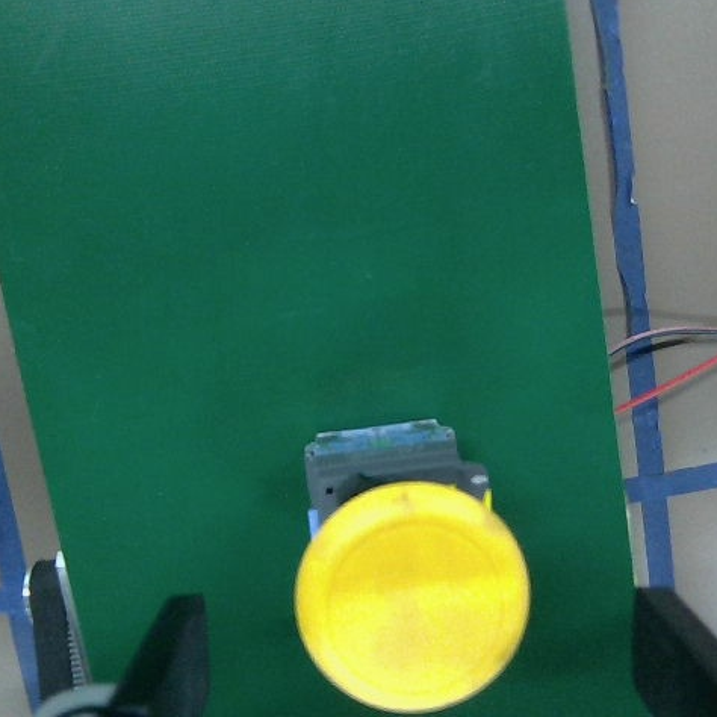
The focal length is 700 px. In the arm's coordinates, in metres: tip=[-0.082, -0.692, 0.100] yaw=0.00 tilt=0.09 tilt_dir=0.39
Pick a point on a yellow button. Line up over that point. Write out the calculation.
Yellow button: at (412, 589)
Spot straight below the gripper: (414, 607)
Gap right in the picture ≈ -0.003 m
Gap up in the picture ≈ 0.011 m
Picture right, in the arm's axes = (cos(yaw), sin(yaw)) = (cos(0.00), sin(0.00)) = (1.000, 0.000)
Picture up, in the arm's axes = (-sin(yaw), cos(yaw)) = (0.000, 1.000)
Move = gap right × picture right + gap up × picture up = -0.003 × (1.000, 0.000) + 0.011 × (0.000, 1.000) = (-0.003, 0.011) m
New position = tip + move = (-0.082, -0.692) + (-0.003, 0.011) = (-0.085, -0.681) m
Distance to move = √((-0.003)² + 0.011²) = 0.011 m
Lined up before moving (within 0.02 m)? 0.011 < 0.02, so yes
